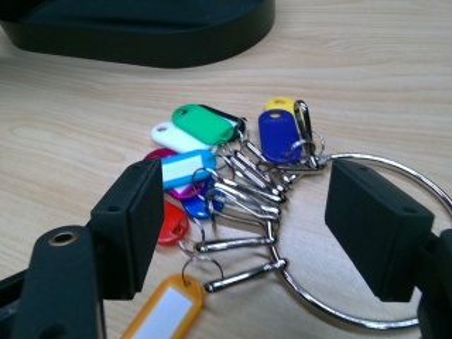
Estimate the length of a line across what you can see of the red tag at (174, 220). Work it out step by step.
True size ≈ 1.9 cm
Opposite edges: (171, 244), (177, 206)
Size in the image = sqrt((177 - 171)^2 + (244 - 206)^2) = 38 px
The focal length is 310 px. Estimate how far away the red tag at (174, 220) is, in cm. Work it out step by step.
Distance from the camera = focal length * true size / size in the image = 310 * 1.9 / 38 = 15.5 cm
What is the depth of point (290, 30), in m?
0.261
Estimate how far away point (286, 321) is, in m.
0.122
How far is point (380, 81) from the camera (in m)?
0.206
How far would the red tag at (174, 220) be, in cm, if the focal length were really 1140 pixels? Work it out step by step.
Distance from the camera = focal length * true size / size in the image = 1140 * 1.9 / 38 = 57.0 cm
